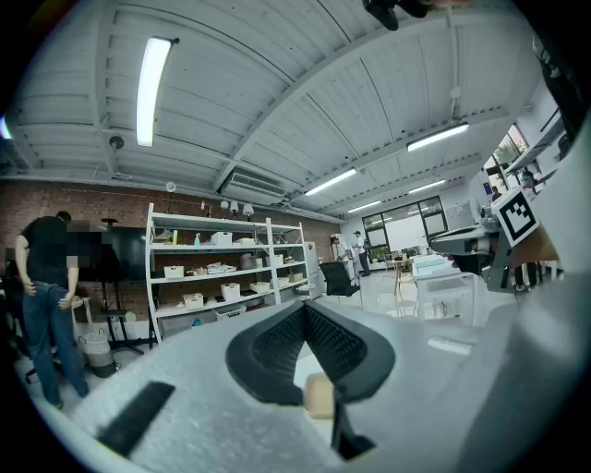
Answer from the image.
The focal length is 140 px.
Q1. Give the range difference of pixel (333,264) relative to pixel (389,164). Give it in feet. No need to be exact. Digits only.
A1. -2

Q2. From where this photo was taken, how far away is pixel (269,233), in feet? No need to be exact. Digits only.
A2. 9

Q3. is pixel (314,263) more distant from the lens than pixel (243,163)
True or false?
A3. True

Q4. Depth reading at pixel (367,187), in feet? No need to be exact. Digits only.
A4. 13

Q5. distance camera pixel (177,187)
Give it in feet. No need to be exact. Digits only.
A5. 6

